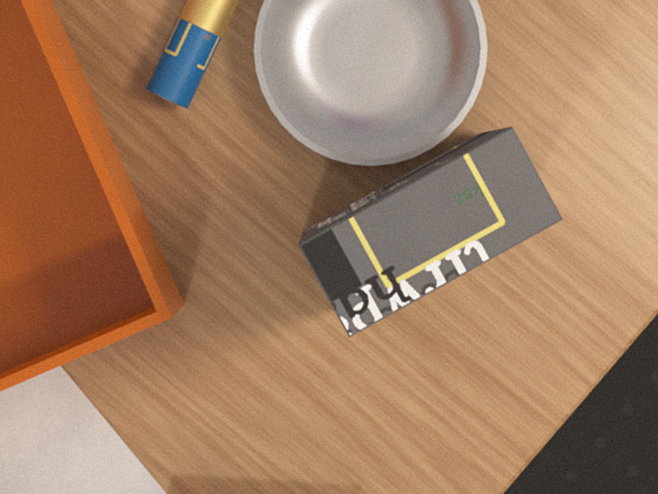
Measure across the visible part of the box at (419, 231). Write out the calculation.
Actual size: about 9.2 cm
Edge pixels: (321, 286), (534, 168)
Size in pixels = sqrt((534 - 321)^2 + (286 - 168)^2) = 244 px
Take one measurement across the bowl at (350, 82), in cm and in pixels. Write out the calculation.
Actual size: about 9.9 cm
Edge pixels: (259, 82), (481, 82)
Size in pixels = 481 - 259 = 222 px
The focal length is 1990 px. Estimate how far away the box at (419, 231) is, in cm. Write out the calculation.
Distance from the camera = focal length * actual size / size in pixels = 1990 * 9.2 / 244 = 75.0 cm
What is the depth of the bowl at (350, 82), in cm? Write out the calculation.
Distance from the camera = focal length * actual size / size in pixels = 1990 * 9.9 / 222 = 88.7 cm
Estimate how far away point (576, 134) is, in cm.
91.0
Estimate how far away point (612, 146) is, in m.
0.910
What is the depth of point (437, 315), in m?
0.913
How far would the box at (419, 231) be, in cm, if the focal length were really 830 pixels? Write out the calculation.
Distance from the camera = focal length * actual size / size in pixels = 830 * 9.2 / 244 = 31.3 cm
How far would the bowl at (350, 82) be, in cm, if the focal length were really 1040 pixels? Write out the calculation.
Distance from the camera = focal length * actual size / size in pixels = 1040 * 9.9 / 222 = 46.4 cm
